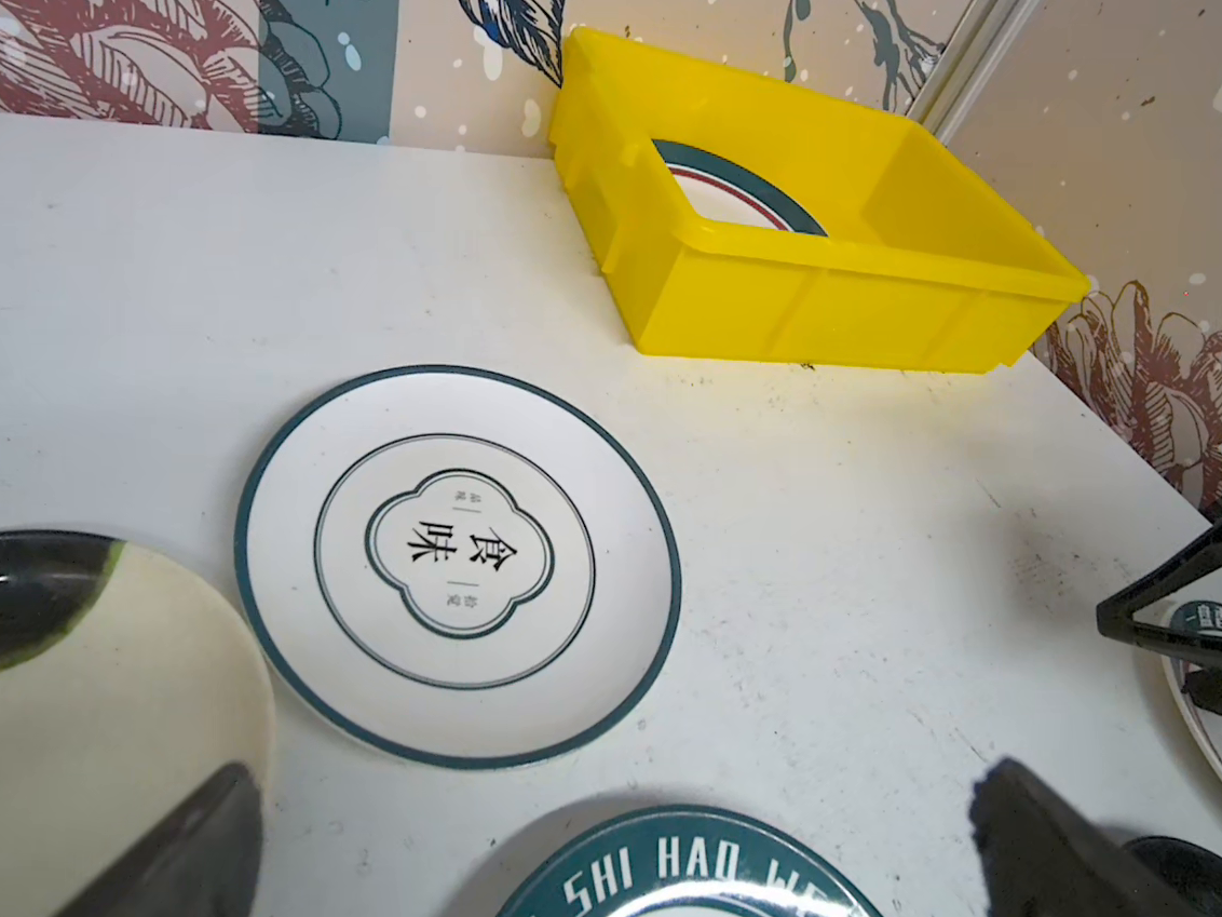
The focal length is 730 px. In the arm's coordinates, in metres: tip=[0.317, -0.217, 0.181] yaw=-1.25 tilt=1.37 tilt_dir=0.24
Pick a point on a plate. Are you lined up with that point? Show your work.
Plate: at (457, 545)
Going straight down, the gripper lands: below the picture
Error right in the picture ≈ -0.008 m
Error up in the picture ≈ 0.159 m
Picture right, in the arm's axes = (cos(yaw), sin(yaw)) = (cos(-1.25), sin(-1.25)) = (0.315, -0.949)
Picture up, in the arm's axes = (-sin(yaw), cos(yaw)) = (0.949, 0.315)
Move = error right * picture right + error up * picture up = -0.008 * (0.315, -0.949) + 0.159 * (0.949, 0.315) = (0.148, 0.058) m
Goal = tip + move = (0.317, -0.217) + (0.148, 0.058) = (0.465, -0.159) m
Distance to move = sqrt(0.148^2 + 0.058^2) = 0.159 m
Lined up (within 0.02 m)? 0.159 >= 0.02, so no
